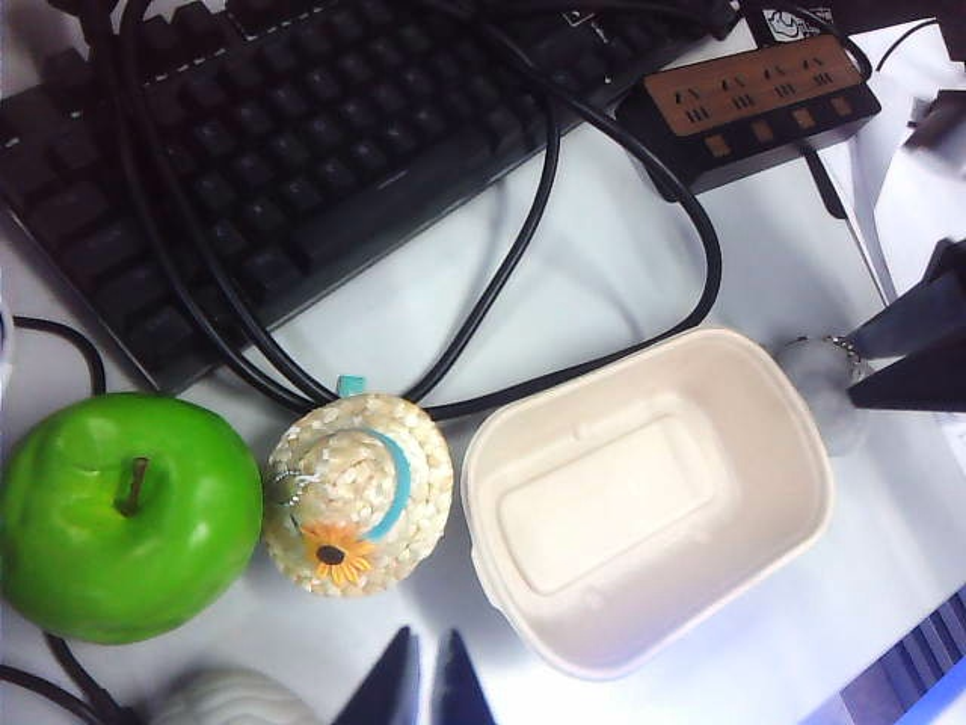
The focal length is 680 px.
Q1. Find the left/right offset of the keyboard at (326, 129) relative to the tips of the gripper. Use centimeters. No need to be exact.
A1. Left: 7 cm.

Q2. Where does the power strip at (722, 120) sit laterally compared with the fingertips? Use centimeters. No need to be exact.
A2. Right: 14 cm.

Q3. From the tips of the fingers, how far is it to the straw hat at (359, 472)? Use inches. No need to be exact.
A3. Approximately 6 in.

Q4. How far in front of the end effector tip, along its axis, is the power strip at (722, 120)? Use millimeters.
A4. Approximately 378 mm.

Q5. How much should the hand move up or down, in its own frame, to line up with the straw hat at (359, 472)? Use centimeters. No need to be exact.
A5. Down: 7 cm.

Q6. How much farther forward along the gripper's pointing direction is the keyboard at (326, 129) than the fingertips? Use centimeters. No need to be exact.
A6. Approximately 25 cm.

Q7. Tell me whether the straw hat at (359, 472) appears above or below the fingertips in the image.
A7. Above.

